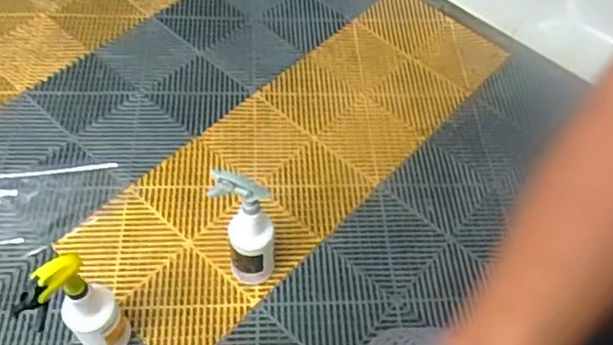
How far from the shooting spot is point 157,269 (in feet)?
3.866

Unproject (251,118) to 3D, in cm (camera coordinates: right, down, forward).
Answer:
(-13.2, -12.9, 141.7)

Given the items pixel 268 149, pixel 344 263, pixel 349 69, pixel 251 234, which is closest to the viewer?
pixel 251 234

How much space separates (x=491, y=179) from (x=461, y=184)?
0.070 m

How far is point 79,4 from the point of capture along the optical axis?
5.395 feet

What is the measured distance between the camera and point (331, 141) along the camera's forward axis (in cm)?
138.3

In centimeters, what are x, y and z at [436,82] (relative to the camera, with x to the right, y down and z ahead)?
(33.0, -22.8, 149.8)

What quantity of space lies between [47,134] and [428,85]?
3.045 ft

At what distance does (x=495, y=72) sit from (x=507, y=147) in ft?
0.759

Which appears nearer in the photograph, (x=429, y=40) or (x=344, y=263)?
(x=344, y=263)

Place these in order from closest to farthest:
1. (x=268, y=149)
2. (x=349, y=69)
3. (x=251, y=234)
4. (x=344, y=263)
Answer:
1. (x=251, y=234)
2. (x=344, y=263)
3. (x=268, y=149)
4. (x=349, y=69)

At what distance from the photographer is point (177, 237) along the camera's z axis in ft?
4.018

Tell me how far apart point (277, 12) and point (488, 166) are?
0.712 meters

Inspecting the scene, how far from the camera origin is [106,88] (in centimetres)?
146.0

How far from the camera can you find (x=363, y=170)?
133.9 centimetres

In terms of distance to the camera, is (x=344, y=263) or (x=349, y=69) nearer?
(x=344, y=263)

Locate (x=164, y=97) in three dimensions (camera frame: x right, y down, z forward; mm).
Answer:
(-350, -184, 1454)

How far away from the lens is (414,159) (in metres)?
1.369

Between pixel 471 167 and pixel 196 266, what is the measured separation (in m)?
0.658

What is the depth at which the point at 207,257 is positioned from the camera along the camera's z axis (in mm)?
1201

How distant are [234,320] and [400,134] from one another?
1.939 feet

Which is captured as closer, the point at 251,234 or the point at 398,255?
the point at 251,234

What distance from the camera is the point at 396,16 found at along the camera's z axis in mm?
1611
